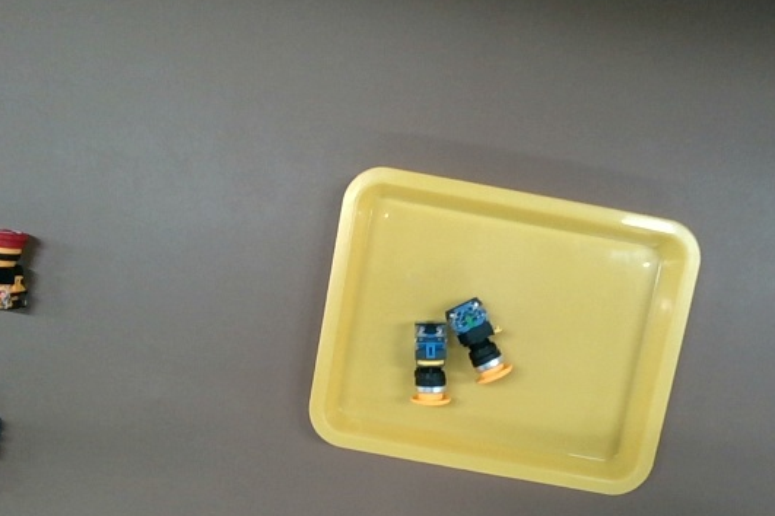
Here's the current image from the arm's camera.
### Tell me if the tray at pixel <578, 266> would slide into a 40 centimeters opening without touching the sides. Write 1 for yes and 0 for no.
1

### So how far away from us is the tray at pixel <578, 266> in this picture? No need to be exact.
55 centimeters.

